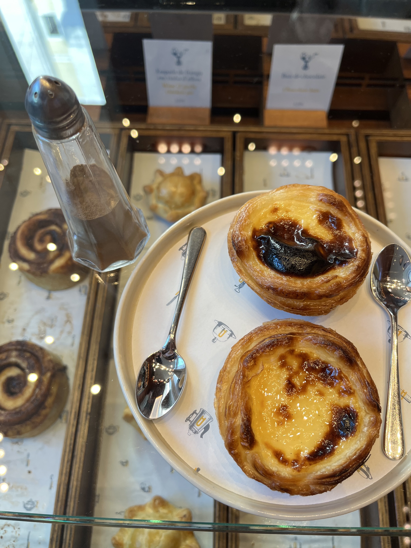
Q: Width of the metal shaker lid please. Measure in millimetres. Tell me briefly.
A: Approximately 31 millimetres.
Q: Which has the larger distance to the camera, the metal shaker lid or the glass shaker? Answer in a sentence.
A: The more distant is the glass shaker.
Q: What distance is the silver spoon seen at [168, 359] from the camera at (millimetres)? Answer in a sentence.
A: It's roughly 302 millimetres from the lens.
Q: What's the biggest dimension of the silver spoon seen at [168, 359] (millimetres)? Answer in a sentence.
A: I'd say 111 millimetres.
Q: Can u tell how long the spoon handle seen at [393, 402] is
Measure in millimetres. Tell me briefly.
A: 79 millimetres.
